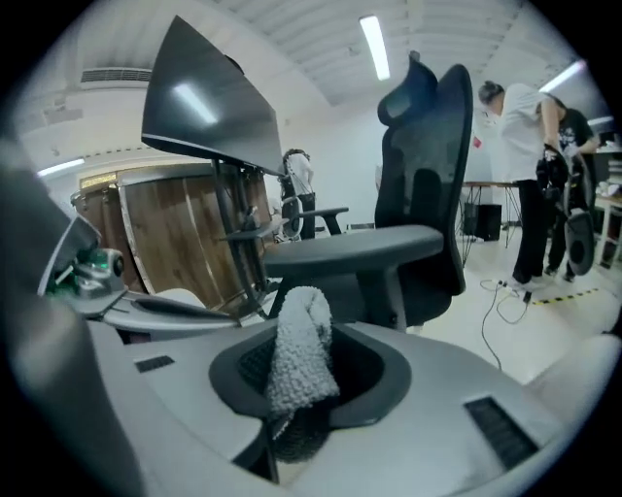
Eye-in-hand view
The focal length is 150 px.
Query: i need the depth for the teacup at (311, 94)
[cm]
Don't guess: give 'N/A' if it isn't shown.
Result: N/A
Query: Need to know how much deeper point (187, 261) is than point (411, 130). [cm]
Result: 30.5 centimetres
